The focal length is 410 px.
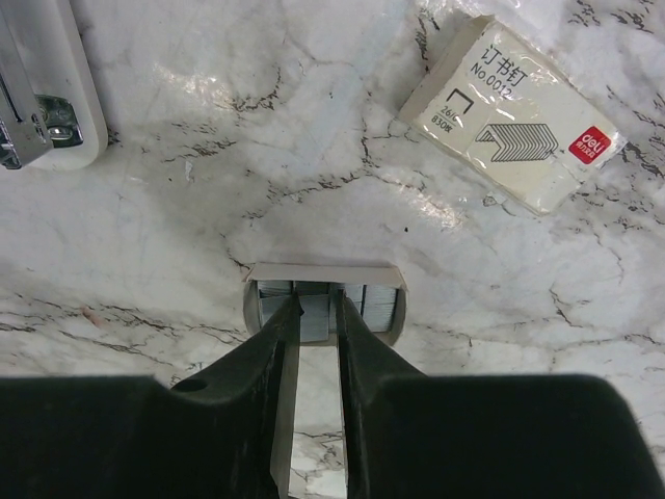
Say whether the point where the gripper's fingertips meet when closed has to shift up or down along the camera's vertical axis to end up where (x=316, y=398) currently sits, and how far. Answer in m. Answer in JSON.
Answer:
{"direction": "down", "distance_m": 0.052}

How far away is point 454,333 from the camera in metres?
0.174

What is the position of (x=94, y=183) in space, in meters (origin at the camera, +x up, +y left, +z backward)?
(0.023, 0.080, -0.134)

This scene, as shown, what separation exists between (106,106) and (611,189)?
165mm

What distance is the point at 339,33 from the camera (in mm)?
111

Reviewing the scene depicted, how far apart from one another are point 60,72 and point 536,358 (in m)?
0.204

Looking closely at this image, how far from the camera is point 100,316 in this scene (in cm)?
16.7

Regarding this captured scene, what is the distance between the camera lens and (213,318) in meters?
0.168

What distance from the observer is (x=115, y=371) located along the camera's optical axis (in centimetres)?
18.6

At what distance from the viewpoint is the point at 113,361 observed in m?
0.182

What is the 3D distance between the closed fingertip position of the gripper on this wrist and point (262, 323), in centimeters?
3.0

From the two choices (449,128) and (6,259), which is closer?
(449,128)

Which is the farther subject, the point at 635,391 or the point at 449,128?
the point at 635,391

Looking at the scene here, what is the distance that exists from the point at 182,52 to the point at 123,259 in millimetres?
79

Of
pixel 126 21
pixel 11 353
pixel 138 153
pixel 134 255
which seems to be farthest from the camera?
pixel 11 353

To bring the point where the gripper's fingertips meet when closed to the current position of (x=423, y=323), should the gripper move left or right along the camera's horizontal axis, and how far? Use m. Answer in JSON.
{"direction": "right", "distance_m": 0.043}

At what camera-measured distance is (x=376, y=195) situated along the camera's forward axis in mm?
138

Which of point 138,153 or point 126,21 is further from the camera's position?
point 138,153

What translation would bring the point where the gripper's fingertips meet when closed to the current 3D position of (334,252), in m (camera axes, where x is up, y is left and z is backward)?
(0.019, -0.006, -0.001)

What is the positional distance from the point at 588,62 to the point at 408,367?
0.102 metres

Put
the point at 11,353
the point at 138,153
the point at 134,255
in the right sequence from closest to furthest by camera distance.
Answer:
the point at 138,153
the point at 134,255
the point at 11,353

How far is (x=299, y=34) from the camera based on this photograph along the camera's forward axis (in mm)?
111

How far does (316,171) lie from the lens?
13.3 cm

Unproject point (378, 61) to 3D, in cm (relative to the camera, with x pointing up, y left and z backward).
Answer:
(5.4, -1.2, -11.5)

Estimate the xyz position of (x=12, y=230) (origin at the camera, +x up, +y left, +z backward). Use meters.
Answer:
(0.008, 0.115, -0.144)

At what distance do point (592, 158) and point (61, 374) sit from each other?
227 millimetres

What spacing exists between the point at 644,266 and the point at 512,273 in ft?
0.167
